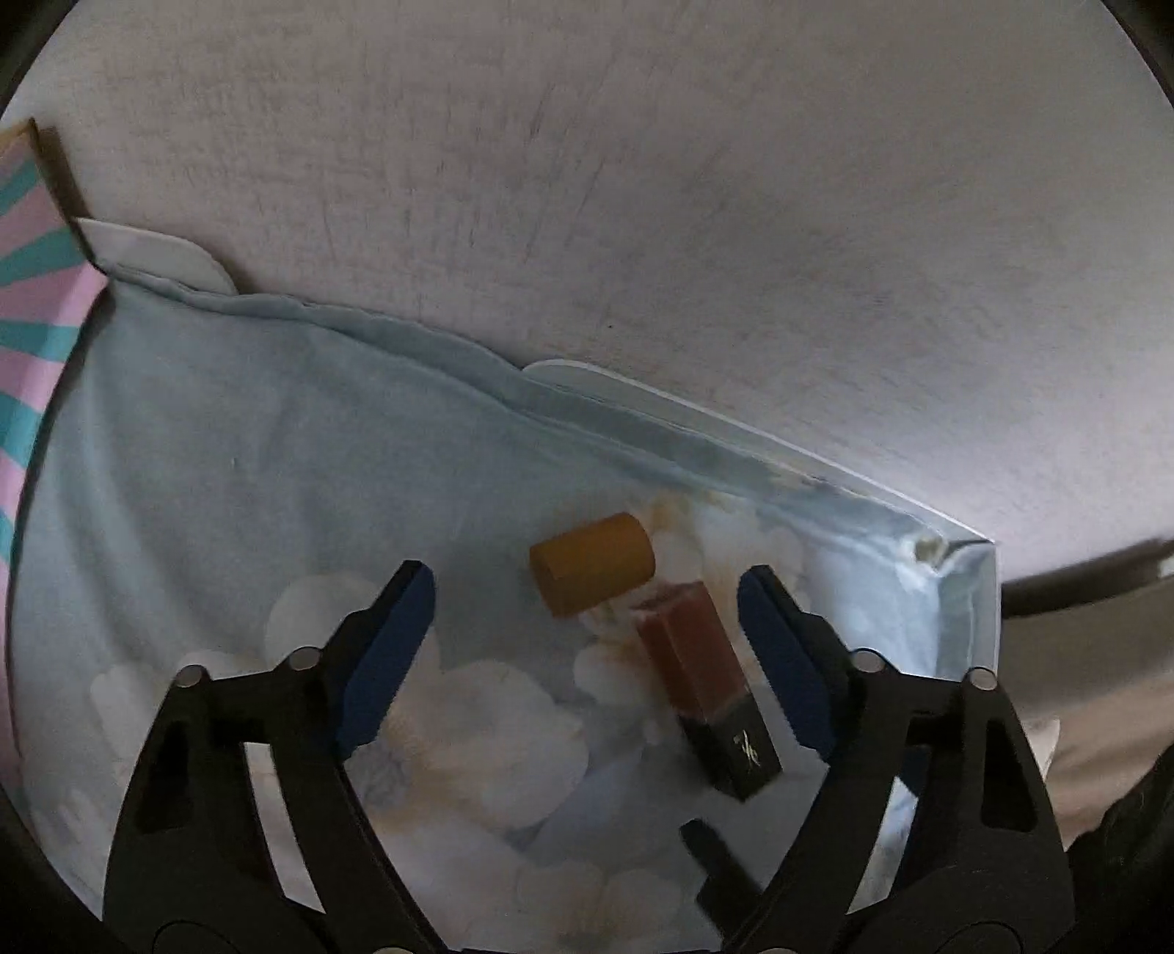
1. In this image, is the yellow cylinder @ [593, 563] narrower than 1 cm?
No
2. Where along the depth axis is the lipstick @ [698, 678], counting from the camera?
About 11.6 cm
3. Please tell me how long the yellow cylinder @ [593, 563] is.
About 3.5 cm
4. How distant is the yellow cylinder @ [593, 563] from the flowered cloth @ [219, 478]?
About 11.8 cm
